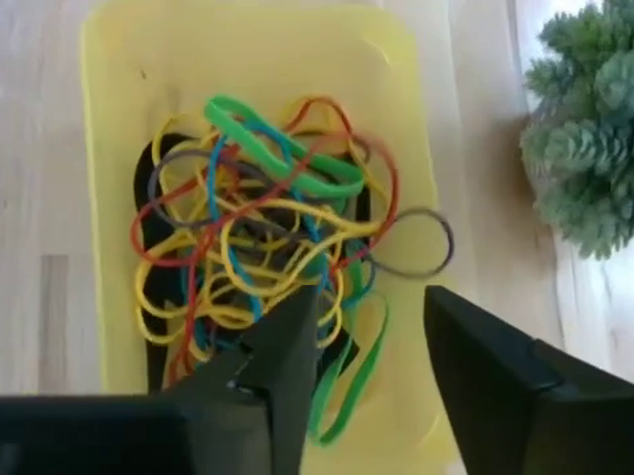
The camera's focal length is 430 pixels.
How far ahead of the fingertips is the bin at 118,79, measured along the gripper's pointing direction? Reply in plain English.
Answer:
Depth-wise, along the approach, the bin at 118,79 lies in front of the fingers by 3.2 in.
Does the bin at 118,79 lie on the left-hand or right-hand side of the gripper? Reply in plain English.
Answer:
To line up with the bin at 118,79, the gripper must shift left.
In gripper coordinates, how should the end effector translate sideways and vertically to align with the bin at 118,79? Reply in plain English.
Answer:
To center the bin at 118,79 on the tool axis, the gripper moves 3.8 in to the left and 2.1 in up.
